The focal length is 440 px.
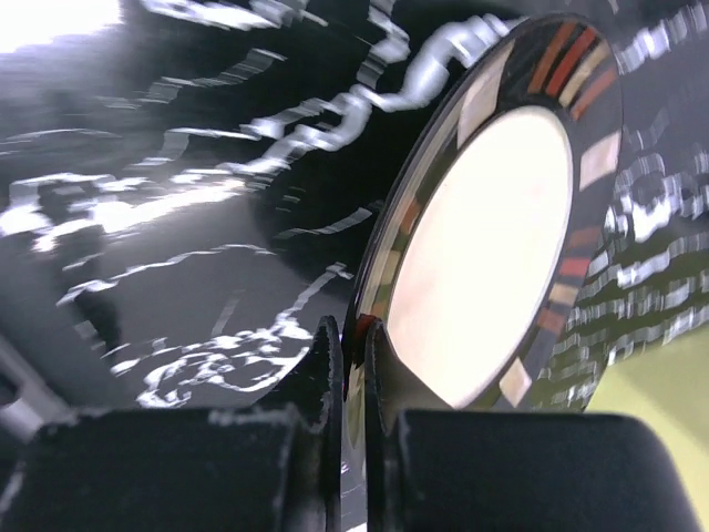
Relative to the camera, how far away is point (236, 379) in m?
0.24

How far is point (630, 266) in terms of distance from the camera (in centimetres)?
32.6

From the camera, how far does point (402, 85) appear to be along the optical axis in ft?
0.59

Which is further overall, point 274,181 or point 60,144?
point 274,181

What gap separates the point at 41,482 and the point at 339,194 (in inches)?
6.98

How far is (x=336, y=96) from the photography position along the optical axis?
17.4 centimetres

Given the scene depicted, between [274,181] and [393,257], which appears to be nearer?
[393,257]

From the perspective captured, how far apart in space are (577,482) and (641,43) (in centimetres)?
25.5

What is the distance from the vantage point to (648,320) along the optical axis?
390mm

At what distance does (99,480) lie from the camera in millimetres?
31

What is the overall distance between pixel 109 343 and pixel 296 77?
14.7 cm

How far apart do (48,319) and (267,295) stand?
94 millimetres

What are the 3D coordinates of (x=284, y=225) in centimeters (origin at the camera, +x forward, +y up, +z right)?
(19.9, 2.1, -3.4)

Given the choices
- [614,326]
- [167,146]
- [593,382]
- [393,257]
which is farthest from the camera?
[593,382]

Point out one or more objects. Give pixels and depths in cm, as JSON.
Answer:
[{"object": "plate", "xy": [355, 333], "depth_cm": 12.6}]

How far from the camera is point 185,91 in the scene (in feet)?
0.50

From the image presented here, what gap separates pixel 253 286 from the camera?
21.2 centimetres

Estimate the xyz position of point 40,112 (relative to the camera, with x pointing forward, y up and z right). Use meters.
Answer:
(0.141, 0.052, -0.105)
